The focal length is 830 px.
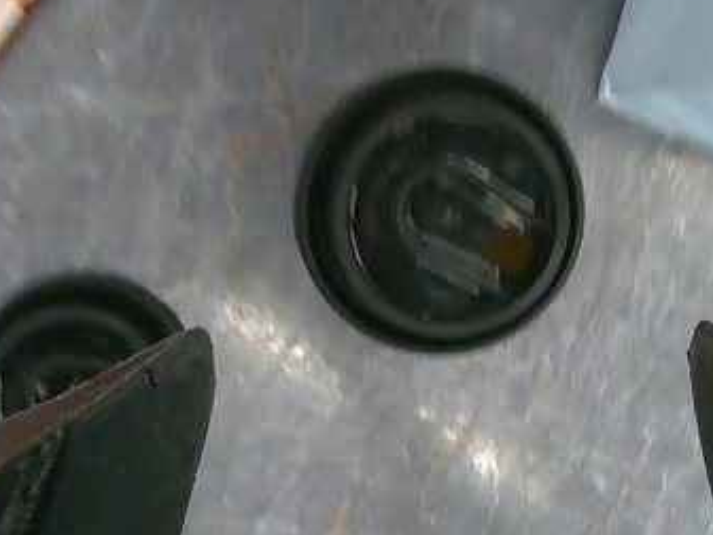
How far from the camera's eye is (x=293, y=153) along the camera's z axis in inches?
14.01

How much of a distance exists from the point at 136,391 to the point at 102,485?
0.049 ft

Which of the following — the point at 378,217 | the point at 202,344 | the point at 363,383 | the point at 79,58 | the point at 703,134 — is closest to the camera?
the point at 202,344

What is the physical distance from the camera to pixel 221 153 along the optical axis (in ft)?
1.162

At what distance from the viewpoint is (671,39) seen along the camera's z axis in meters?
0.291

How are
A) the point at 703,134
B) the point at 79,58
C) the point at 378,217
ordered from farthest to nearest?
the point at 79,58
the point at 703,134
the point at 378,217

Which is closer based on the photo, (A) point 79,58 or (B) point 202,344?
(B) point 202,344

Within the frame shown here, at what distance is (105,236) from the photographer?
0.357 m

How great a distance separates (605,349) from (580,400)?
0.027 m

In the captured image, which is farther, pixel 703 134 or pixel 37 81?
pixel 37 81

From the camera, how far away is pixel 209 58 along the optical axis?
0.347m

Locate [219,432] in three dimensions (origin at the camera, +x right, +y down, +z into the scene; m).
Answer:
(-0.058, 0.071, 0.374)

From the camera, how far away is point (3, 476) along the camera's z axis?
8.8 centimetres

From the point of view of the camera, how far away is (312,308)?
0.367m

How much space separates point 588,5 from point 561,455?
0.677 ft

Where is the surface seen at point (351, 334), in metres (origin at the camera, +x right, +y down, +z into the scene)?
(-0.002, 0.029, 0.370)

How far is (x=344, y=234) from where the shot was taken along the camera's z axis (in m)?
0.238

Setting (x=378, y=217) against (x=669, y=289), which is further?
(x=669, y=289)

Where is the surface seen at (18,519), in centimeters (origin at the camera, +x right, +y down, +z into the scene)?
(-3.4, 2.5, 8.9)

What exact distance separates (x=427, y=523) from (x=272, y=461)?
0.077m

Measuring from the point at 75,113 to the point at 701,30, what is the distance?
243 mm

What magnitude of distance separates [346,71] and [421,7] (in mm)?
42

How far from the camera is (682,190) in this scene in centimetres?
36.8
